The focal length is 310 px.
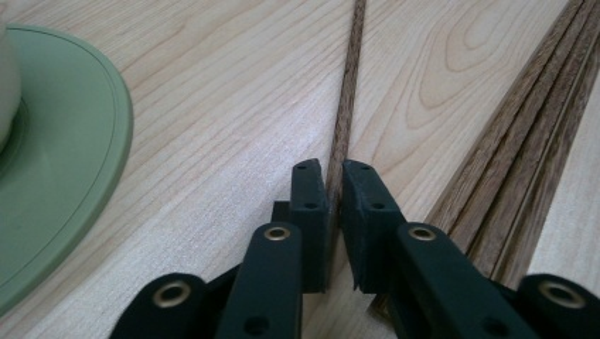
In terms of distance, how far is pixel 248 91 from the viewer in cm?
14.2

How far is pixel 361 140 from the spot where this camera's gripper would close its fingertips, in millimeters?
30

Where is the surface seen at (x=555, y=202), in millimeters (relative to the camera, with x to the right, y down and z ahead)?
(97, 12, 116)

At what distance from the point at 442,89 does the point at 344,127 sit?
54 mm

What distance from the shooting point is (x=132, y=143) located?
4.96 inches

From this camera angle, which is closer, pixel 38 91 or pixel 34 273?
pixel 34 273

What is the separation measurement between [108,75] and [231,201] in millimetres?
87

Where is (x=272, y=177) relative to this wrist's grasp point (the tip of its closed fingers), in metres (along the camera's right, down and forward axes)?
(-0.020, -0.005, 0.006)

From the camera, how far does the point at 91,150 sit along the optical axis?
0.391 feet

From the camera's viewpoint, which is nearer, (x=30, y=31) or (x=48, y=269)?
(x=48, y=269)

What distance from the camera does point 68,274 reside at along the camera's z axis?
0.327ft

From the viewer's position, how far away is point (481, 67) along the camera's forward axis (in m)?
0.153

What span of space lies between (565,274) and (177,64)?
179mm

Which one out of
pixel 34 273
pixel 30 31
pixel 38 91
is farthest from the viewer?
pixel 30 31

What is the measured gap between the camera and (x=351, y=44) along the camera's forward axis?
6.28 inches

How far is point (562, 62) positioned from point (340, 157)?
0.130 m

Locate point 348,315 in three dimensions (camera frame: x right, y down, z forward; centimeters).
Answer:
(1.5, 4.5, 9.5)

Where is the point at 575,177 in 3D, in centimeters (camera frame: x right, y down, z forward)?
(11.0, 0.3, 12.2)

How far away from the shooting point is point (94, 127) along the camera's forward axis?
0.125 metres

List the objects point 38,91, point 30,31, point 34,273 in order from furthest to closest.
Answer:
point 30,31 > point 38,91 > point 34,273

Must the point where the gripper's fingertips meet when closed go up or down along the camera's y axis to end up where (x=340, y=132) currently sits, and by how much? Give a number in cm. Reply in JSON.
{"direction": "up", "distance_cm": 2.4}

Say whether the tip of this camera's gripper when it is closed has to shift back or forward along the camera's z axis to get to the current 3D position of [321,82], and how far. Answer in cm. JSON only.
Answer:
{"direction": "forward", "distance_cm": 3.2}

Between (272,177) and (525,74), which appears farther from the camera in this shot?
(525,74)

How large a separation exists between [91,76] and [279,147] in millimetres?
94

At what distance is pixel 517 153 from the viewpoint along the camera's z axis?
12.5cm

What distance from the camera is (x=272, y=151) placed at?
0.125 m

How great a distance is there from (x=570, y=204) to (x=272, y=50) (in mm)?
144
